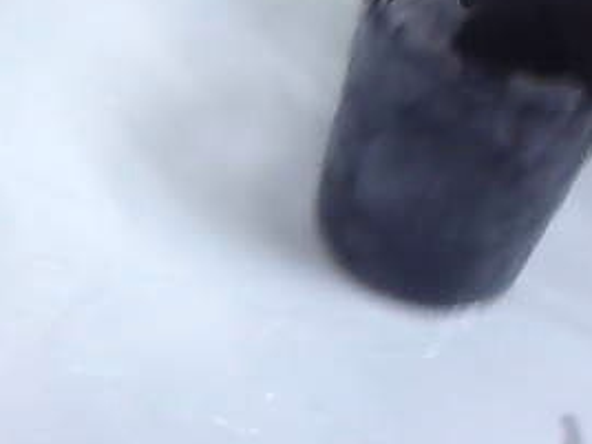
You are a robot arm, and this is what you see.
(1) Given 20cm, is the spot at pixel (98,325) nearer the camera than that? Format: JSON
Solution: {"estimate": false}
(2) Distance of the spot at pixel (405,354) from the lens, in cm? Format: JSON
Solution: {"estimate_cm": 30.6}
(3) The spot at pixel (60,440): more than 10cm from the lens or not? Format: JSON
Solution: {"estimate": true}
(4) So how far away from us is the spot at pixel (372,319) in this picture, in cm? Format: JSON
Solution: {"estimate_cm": 31.2}
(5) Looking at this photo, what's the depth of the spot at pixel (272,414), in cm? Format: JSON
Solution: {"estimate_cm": 28.7}
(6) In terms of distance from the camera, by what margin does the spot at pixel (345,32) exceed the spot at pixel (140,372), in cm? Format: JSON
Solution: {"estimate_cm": 10.9}
